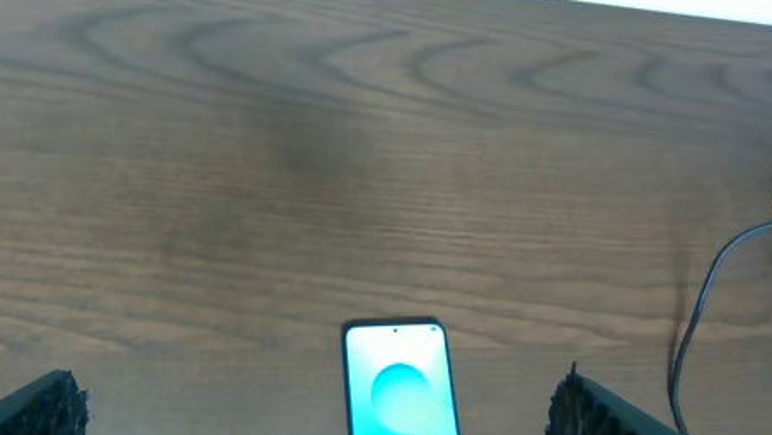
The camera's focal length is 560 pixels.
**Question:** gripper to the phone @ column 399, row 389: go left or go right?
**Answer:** right

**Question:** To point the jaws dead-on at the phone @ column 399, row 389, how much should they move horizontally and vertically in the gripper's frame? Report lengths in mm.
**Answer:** right 53, down 208

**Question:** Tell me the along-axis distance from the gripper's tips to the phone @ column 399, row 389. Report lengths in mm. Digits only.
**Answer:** 217

